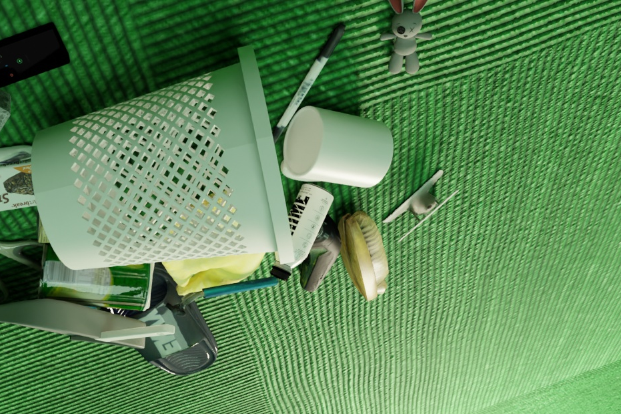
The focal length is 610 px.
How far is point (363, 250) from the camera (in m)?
0.803
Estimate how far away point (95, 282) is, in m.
0.645
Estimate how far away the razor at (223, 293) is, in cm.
74.7
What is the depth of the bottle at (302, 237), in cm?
72.1
